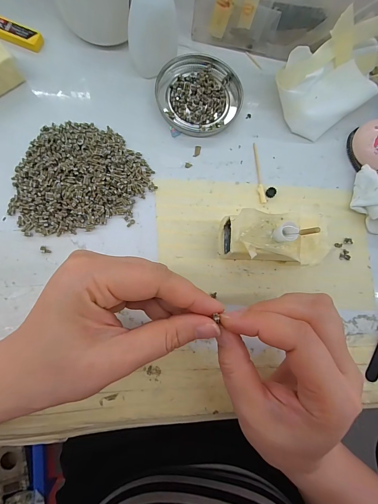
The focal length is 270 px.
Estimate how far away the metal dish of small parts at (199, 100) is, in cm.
25.6
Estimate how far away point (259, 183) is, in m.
0.250
